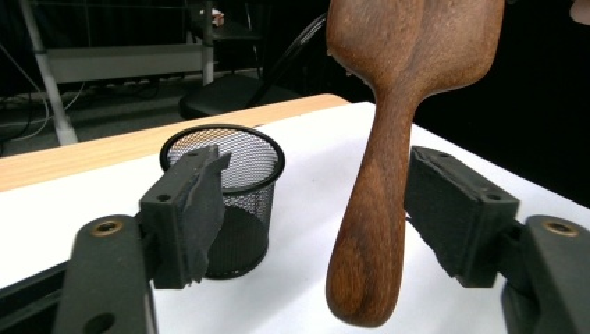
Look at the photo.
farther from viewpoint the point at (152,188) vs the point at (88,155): the point at (88,155)
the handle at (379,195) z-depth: 0.126 m
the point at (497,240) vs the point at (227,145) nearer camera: the point at (497,240)
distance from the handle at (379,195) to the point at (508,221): 0.056 m
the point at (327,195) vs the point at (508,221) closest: the point at (508,221)
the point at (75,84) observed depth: 1.755 m
